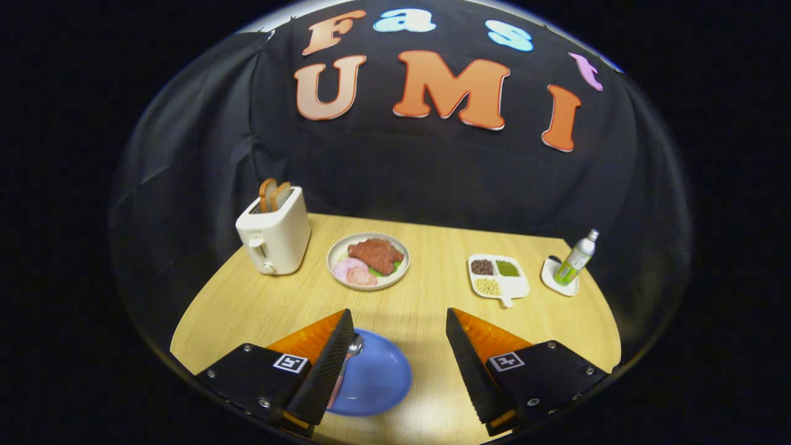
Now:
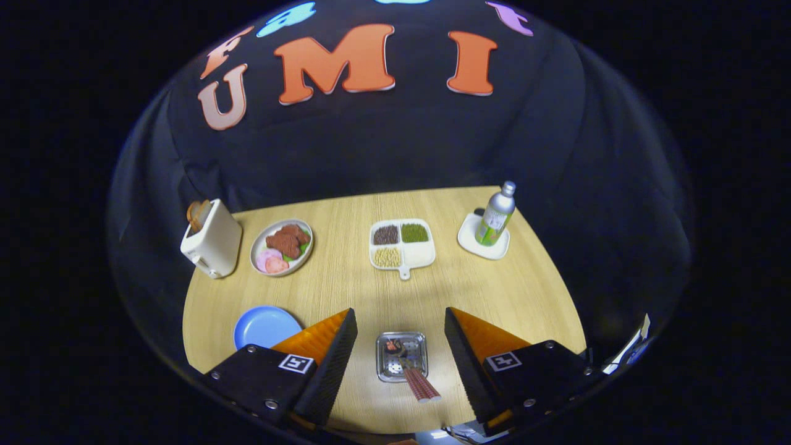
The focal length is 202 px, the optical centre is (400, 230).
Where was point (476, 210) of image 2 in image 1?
[550, 257]
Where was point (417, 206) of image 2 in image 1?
[503, 246]
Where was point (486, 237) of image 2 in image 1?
[565, 278]
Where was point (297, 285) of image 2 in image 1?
[388, 303]
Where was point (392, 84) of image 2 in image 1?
[501, 126]
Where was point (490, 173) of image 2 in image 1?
[552, 227]
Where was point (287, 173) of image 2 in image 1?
[374, 189]
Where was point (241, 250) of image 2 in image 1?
[308, 252]
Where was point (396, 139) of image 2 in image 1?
[493, 180]
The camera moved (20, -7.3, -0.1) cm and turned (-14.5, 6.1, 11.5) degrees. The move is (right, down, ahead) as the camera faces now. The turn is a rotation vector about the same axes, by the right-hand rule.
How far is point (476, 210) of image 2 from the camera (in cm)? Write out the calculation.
Same point in image 1: (550, 257)
Lens distortion: too large to triangulate
Depth by eye ~ 57.1 cm
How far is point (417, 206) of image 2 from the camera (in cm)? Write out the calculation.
Same point in image 1: (503, 246)
Lens distortion: too large to triangulate
Depth by eye ~ 61.1 cm
